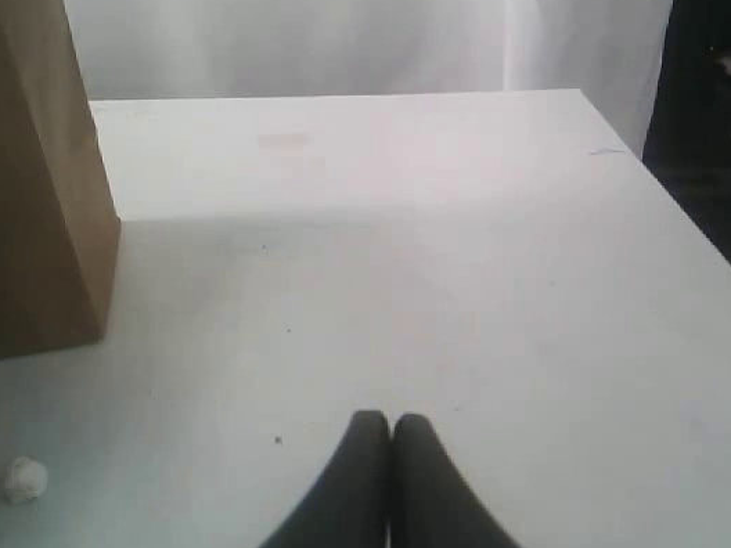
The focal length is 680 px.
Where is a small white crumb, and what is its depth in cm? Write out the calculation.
Pixel: (26, 476)
Opposite edges: (17, 458), (31, 498)
Apparent span = √((31 − 17)² + (498 − 458)²) = 42 px
True span ≈ 2.0 cm
Depth = focal length × true span ÷ apparent span = 680 × 2.0 ÷ 42 = 32.4 cm
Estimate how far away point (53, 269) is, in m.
0.360
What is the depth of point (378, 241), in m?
0.488
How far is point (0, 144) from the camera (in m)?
0.314
